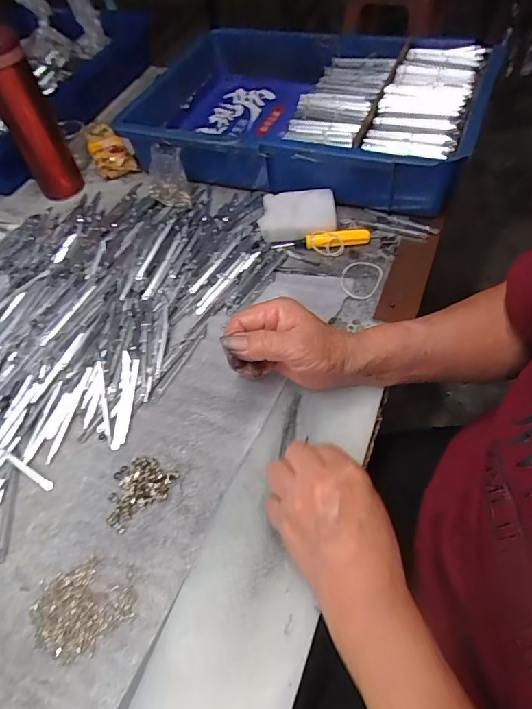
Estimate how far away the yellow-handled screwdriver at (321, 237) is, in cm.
50.2
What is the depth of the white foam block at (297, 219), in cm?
52.2
